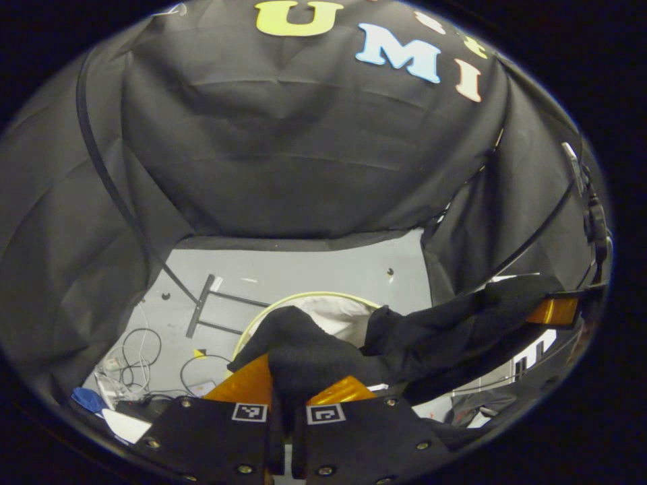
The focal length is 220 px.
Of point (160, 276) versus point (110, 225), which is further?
point (160, 276)

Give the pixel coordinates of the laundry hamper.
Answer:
(265, 314)

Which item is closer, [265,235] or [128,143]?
[128,143]

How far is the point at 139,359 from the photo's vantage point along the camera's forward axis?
1.603ft

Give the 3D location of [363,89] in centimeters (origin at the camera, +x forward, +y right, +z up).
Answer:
(52.5, 15.8, 55.9)

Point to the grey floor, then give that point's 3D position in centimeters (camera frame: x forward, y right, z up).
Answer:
[298, 276], at (85.8, -10.0, -15.7)

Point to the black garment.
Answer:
(425, 333)

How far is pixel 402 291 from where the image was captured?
35.59 inches

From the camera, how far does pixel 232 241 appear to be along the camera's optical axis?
90.7 cm

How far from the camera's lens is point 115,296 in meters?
0.547

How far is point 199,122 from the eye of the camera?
0.540m

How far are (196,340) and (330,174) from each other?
0.882m

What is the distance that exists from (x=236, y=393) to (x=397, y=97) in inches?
32.62

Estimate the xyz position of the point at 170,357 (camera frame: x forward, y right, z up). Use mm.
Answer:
(545, -556, -502)

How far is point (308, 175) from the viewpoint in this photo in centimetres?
78.0

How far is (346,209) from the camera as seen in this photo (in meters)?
0.924

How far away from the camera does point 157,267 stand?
0.764 m

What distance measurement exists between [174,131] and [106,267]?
2.152ft

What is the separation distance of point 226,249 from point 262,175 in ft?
1.316

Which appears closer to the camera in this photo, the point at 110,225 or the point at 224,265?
the point at 110,225
